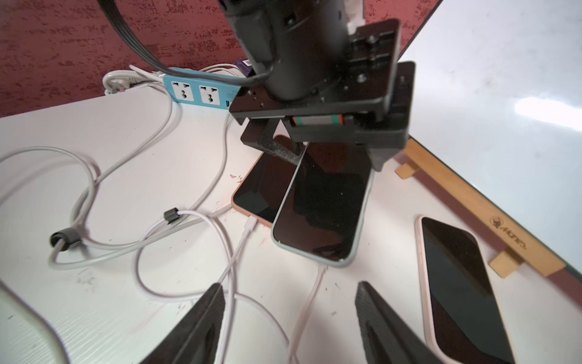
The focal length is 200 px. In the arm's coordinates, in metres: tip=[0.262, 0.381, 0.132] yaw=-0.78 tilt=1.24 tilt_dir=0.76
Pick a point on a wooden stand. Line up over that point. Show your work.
Wooden stand: at (524, 248)
Spot straight below the gripper: (276, 342)
Error right in the picture ≈ 0.249 m
Error up in the picture ≈ 0.070 m
Picture right, in the arm's axes = (cos(yaw), sin(yaw)) = (cos(-0.78), sin(-0.78)) = (0.711, -0.703)
Picture up, in the arm's axes = (-sin(yaw), cos(yaw)) = (0.703, 0.711)
Move = error right × picture right + error up × picture up = 0.249 × (0.711, -0.703) + 0.070 × (0.703, 0.711) = (0.226, -0.125) m
Target = tip + move = (0.262, 0.381) + (0.226, -0.125) = (0.488, 0.256) m
Length of the move = √(0.226² + (-0.125)²) = 0.258 m
Lined up before the move (within 0.02 m)? 0.258 ≥ 0.02, so no
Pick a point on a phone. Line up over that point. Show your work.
Phone: at (465, 335)
Spot straight below the gripper: (276, 342)
Error right in the picture ≈ 0.177 m
Error up in the picture ≈ 0.008 m
Picture right, in the arm's axes = (cos(yaw), sin(yaw)) = (cos(-0.78), sin(-0.78)) = (0.711, -0.703)
Picture up, in the arm's axes = (-sin(yaw), cos(yaw)) = (0.703, 0.711)
Move = error right × picture right + error up × picture up = 0.177 × (0.711, -0.703) + 0.008 × (0.703, 0.711) = (0.131, -0.119) m
Target = tip + move = (0.262, 0.381) + (0.131, -0.119) = (0.393, 0.262) m
Length of the move = √(0.131² + (-0.119)²) = 0.177 m
Lined up before the move (within 0.02 m)? 0.177 ≥ 0.02, so no
